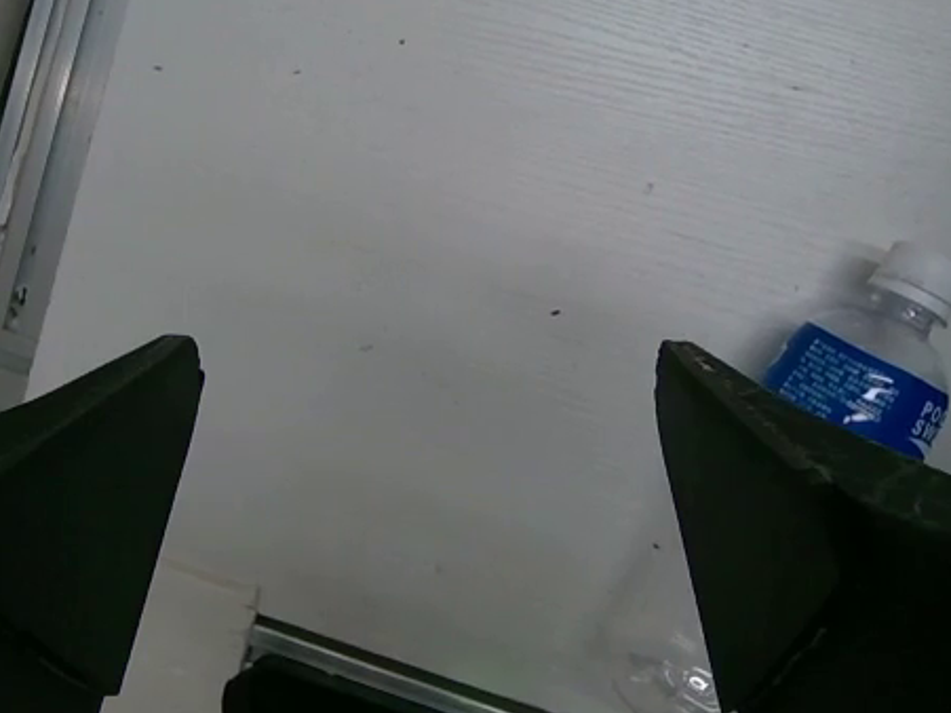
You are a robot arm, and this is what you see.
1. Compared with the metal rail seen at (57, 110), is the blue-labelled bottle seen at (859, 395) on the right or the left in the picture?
right
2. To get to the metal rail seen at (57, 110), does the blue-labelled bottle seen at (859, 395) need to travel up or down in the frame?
up
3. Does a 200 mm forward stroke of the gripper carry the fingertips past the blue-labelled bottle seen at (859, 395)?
yes
